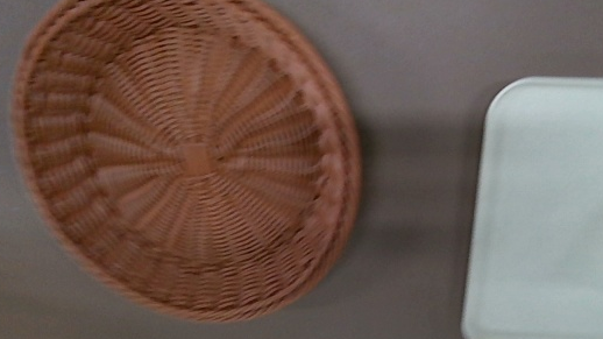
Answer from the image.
width check, the reddish-brown woven basket seen at [188, 139] vs 20 inches: is it wider
Yes or no?
no
